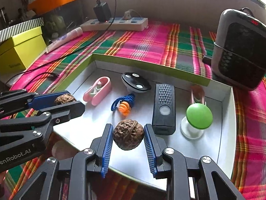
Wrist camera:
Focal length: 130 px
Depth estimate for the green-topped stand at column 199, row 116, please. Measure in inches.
4.6 in.

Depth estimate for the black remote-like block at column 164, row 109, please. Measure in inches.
5.5 in.

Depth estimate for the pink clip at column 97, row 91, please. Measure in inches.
7.2 in.

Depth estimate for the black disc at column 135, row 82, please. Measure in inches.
6.9 in.

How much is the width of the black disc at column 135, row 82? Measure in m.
Best guess: 0.040 m.

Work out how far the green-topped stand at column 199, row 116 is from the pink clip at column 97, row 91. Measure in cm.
The distance is about 14.1 cm.

